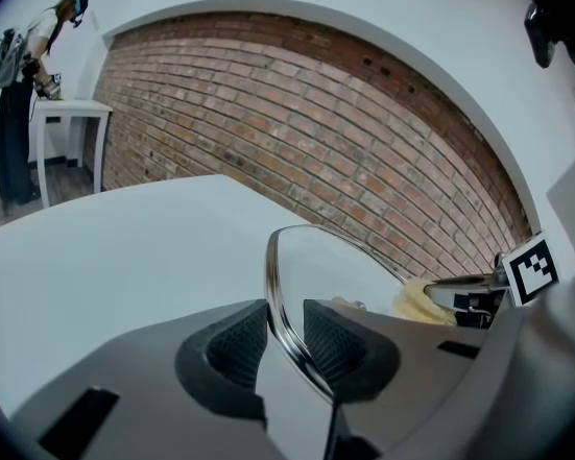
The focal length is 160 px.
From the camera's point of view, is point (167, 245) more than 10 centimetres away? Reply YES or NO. YES
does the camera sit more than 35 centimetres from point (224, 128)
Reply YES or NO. YES
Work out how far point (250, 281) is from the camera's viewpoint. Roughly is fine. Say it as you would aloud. twenty centimetres
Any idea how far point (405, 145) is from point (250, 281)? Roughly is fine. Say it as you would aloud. sixty-five centimetres
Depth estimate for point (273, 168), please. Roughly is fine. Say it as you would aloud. fifty-seven centimetres
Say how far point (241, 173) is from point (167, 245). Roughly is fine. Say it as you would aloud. forty-nine centimetres
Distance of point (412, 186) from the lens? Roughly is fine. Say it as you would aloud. forty-nine centimetres
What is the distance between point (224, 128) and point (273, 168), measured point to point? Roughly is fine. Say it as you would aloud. twenty-seven centimetres
